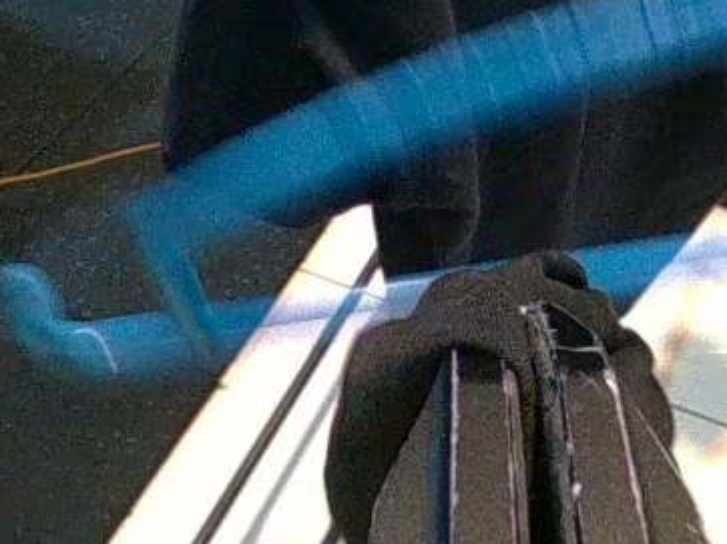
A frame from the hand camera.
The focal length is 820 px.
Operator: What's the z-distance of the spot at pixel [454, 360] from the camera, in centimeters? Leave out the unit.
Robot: 8.8
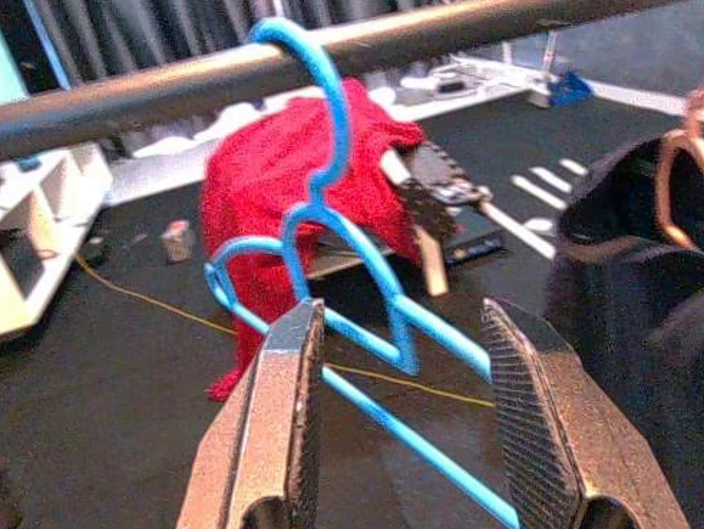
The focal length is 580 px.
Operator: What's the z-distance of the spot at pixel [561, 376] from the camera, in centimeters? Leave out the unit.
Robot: 8.3
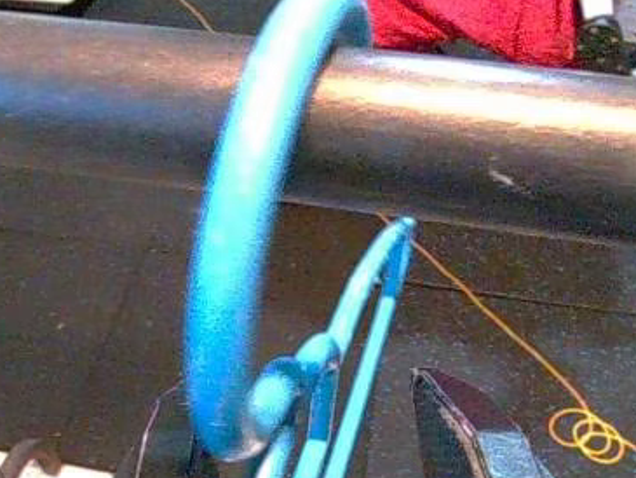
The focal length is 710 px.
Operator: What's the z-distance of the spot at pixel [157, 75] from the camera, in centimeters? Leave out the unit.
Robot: 9.2
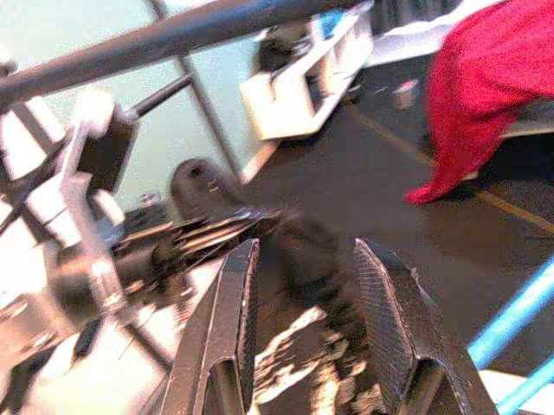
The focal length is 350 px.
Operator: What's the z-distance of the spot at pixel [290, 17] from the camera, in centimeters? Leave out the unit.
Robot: 13.9
